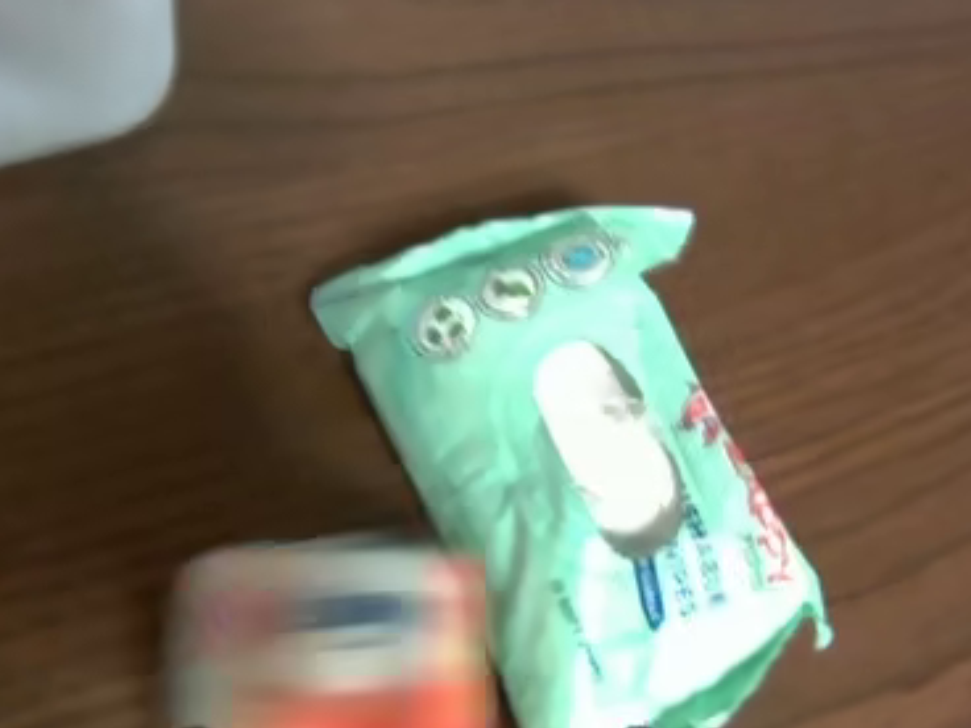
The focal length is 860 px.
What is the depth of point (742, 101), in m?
0.247
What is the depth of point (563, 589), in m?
0.160
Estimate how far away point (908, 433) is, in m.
0.237
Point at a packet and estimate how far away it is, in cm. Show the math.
Position in the image: (573, 462)
Endpoints: (485, 225), (719, 725)
Span in pixels = sqrt((719 - 485)^2 + (725 - 225)^2) = 552 px
Physical span ≈ 11.3 cm
Distance from the camera = focal length * physical span / span in pixels = 860 * 11.3 / 552 = 17.6 cm
